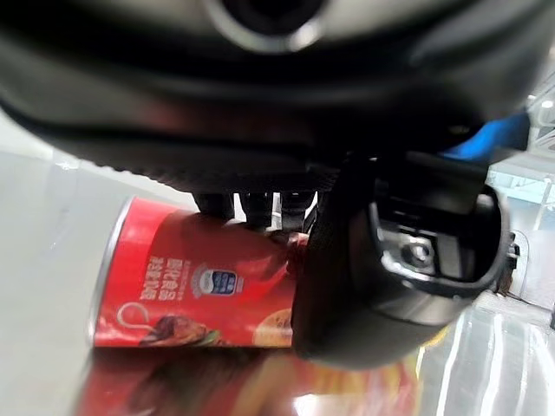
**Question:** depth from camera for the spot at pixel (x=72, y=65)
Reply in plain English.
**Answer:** By my estimate, the spot at pixel (x=72, y=65) is 40 mm from the camera.

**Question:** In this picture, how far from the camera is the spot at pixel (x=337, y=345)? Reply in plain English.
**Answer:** In this image, the depth of the spot at pixel (x=337, y=345) is roughly 69 mm.

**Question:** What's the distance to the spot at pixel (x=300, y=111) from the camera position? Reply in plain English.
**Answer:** The picture puts the spot at pixel (x=300, y=111) at a depth of 47 mm.

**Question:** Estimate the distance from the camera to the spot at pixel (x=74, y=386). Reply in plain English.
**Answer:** The z-distance from the camera to the spot at pixel (x=74, y=386) is 104 mm.

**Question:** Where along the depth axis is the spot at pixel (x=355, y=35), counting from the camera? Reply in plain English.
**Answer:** Looking through the camera, the spot at pixel (x=355, y=35) is about 39 mm away.

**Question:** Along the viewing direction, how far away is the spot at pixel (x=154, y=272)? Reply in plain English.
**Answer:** By my estimate, the spot at pixel (x=154, y=272) is 114 mm from the camera.

